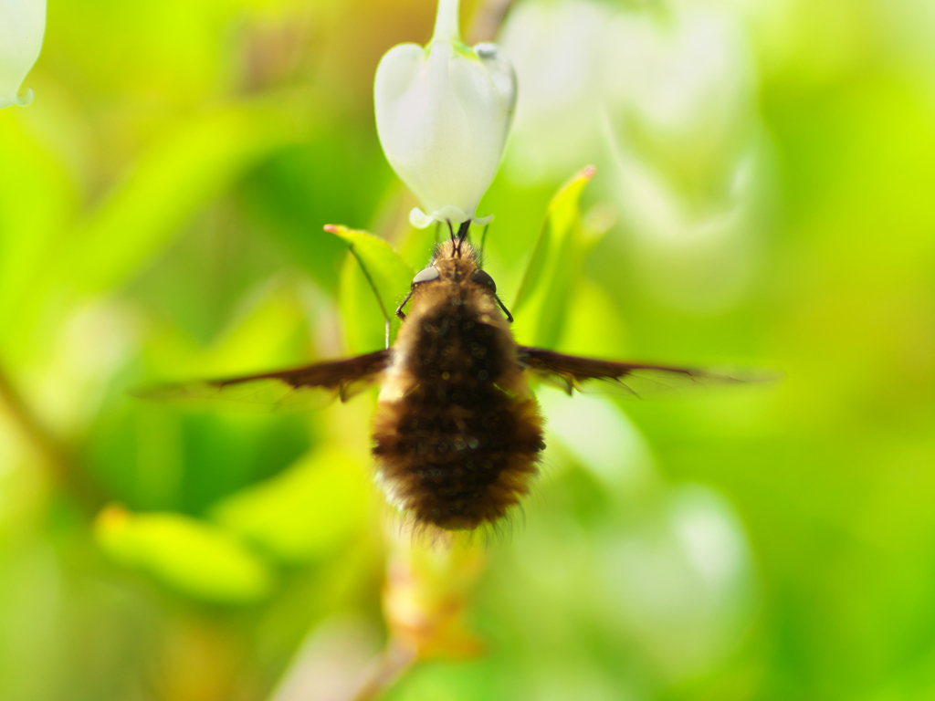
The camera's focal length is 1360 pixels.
Physically, the bee fly is about 22 millimeters in length.
The distance of the pointed green leaf at pixel [552, 268] from the green leaf at pixel [175, 188] is about 27 millimeters.
Between the green leaf at pixel [175, 188] and the bee fly, the one that lies farther from the camera is the green leaf.
